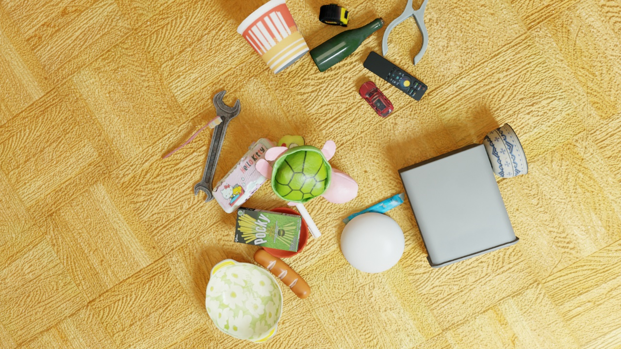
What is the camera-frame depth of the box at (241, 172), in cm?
102.9
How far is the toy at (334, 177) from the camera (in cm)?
98.0
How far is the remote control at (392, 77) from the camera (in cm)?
99.7
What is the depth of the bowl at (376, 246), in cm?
102.5
